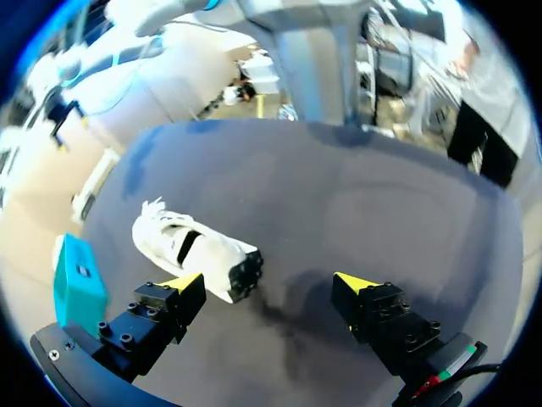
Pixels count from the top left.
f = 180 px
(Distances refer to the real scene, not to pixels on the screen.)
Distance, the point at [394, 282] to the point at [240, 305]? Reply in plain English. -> My estimate is 8.7 inches.
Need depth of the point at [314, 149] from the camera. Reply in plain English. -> 13.1 inches.
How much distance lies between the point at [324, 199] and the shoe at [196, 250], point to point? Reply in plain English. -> Looks like 8.1 inches.
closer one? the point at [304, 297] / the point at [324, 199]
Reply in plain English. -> the point at [304, 297]
